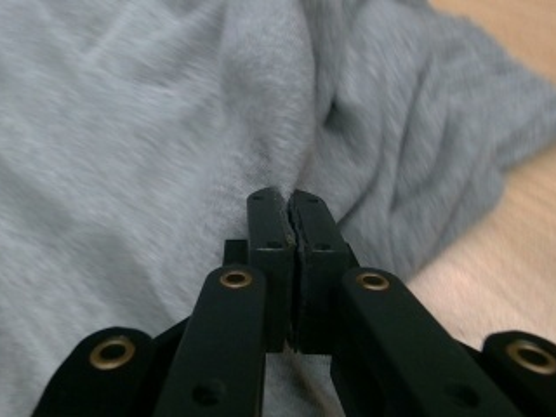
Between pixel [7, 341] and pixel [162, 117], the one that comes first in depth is pixel [7, 341].
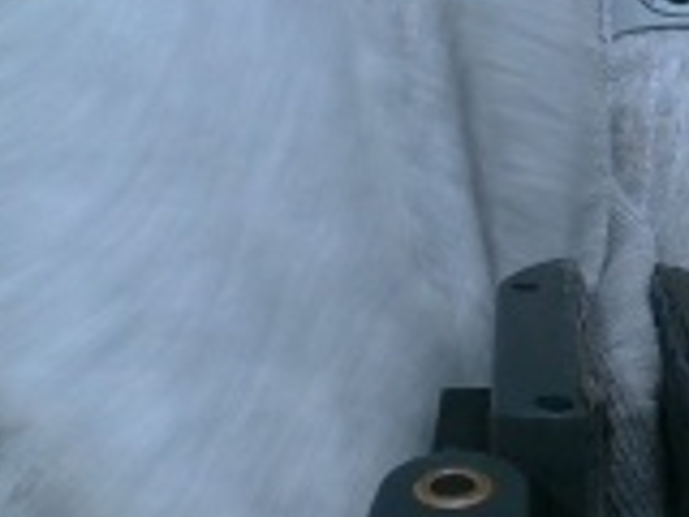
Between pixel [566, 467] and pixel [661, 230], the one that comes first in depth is pixel [566, 467].
